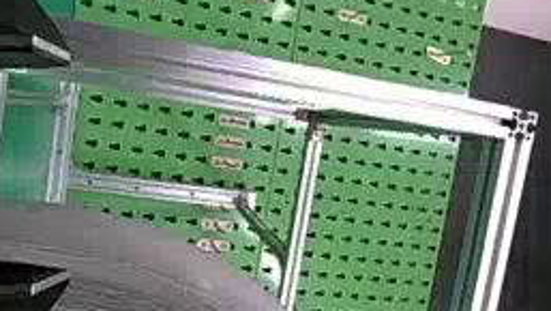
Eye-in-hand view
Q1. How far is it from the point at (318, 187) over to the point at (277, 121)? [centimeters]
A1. around 19.6 cm

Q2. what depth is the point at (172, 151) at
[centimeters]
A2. around 106.2 cm

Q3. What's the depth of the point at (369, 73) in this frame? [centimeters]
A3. around 116.7 cm

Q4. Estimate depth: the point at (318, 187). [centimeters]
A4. around 115.9 cm

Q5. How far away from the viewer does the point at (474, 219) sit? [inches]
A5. around 12.2 in

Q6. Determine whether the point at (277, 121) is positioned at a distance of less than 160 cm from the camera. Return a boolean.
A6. true

